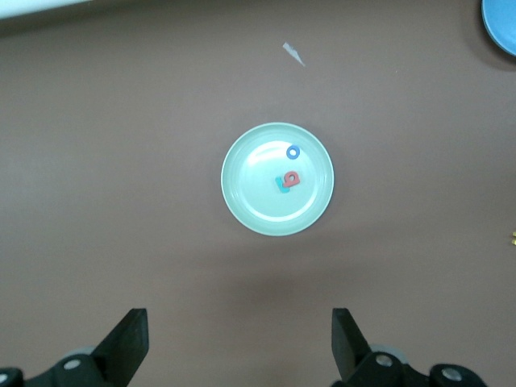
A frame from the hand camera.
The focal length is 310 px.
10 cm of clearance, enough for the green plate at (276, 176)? no
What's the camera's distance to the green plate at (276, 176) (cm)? I'd estimate 56.5 cm.
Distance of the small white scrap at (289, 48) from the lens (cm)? 55.3 cm, roughly.
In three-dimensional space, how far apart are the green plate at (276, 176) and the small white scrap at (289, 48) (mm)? Estimated: 229 mm.
